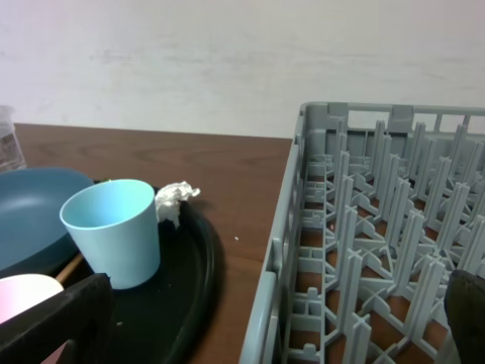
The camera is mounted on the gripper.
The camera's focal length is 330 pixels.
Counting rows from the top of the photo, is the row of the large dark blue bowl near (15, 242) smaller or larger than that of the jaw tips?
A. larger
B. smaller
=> B.
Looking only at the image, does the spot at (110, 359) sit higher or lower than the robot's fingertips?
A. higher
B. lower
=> B.
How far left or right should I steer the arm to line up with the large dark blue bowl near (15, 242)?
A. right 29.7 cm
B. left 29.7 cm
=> B.
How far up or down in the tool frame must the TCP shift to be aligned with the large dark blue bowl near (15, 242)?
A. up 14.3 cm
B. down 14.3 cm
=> B.
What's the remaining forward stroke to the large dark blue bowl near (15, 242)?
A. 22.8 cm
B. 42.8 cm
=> A.
